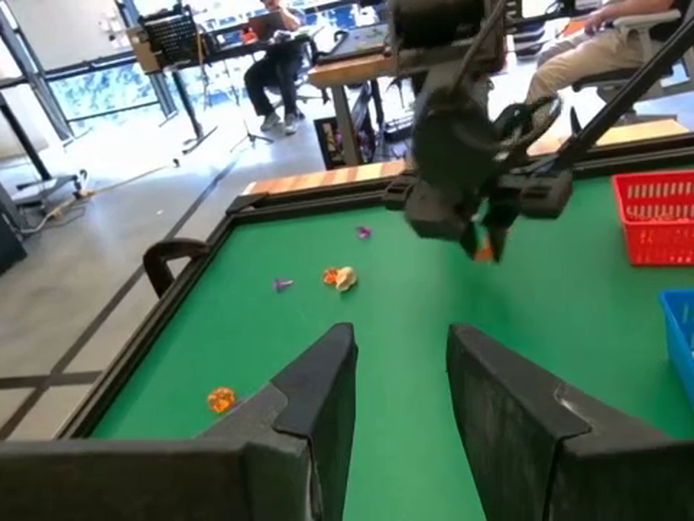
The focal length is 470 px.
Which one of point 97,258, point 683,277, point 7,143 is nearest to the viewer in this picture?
point 683,277

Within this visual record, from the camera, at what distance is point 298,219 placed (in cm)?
73.7

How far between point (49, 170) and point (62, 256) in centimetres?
141.8

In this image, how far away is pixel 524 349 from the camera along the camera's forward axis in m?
0.406

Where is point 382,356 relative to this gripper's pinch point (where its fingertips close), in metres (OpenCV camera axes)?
(0.021, 0.071, 0.332)

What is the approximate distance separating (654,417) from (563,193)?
185 mm

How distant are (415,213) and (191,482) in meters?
0.388

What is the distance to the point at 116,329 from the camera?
1992 mm

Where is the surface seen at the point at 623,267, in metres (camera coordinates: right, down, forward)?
(0.282, 0.007, 0.468)

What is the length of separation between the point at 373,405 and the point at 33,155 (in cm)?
397.0

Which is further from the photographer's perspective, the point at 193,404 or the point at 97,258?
the point at 97,258

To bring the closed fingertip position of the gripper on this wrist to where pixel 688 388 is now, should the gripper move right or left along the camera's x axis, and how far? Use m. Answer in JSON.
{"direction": "right", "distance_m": 0.220}

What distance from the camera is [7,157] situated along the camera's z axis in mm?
3693

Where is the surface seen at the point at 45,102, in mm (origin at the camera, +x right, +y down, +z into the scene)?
(-2417, -1269, 3791)

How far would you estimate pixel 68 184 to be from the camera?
11.858 ft

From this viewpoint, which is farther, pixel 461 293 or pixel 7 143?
pixel 7 143

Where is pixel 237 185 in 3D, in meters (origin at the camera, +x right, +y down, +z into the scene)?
(-0.719, -0.490, 3.117)

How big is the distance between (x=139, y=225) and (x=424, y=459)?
293.4cm

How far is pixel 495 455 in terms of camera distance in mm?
76

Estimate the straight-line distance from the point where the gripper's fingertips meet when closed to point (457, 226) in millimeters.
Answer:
309

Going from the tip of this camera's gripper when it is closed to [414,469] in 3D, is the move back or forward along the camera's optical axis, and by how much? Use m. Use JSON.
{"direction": "forward", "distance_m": 0.218}

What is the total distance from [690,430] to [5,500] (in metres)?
0.379

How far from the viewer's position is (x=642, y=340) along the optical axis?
382 mm

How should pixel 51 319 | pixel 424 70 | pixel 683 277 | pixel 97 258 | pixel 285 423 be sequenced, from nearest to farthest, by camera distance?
pixel 285 423 < pixel 424 70 < pixel 683 277 < pixel 51 319 < pixel 97 258

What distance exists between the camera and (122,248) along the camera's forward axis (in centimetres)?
267.7

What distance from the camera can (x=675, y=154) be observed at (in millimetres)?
609
